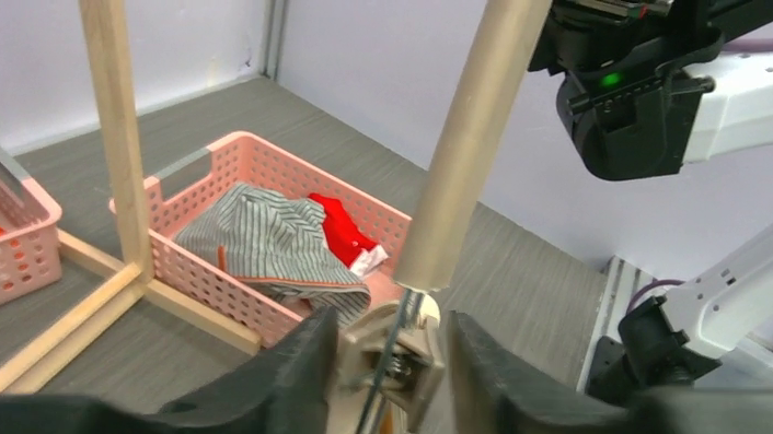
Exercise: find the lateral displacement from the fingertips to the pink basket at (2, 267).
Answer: Left: 34.0 cm.
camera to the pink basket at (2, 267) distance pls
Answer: 40.6 cm.
